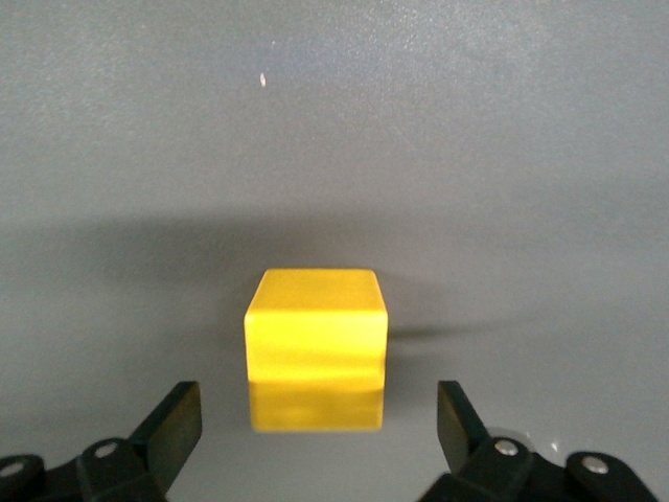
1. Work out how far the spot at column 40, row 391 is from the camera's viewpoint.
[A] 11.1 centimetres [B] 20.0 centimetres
[B]
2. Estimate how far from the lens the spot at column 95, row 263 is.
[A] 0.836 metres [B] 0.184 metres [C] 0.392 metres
[B]
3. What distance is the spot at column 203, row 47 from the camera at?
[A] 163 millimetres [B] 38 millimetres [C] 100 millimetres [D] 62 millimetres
[A]
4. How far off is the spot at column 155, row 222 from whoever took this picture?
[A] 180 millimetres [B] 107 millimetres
[A]
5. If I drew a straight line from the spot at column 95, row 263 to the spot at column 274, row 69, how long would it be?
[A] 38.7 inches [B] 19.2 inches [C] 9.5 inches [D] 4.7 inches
[D]
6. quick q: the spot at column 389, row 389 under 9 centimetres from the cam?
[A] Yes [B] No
[B]
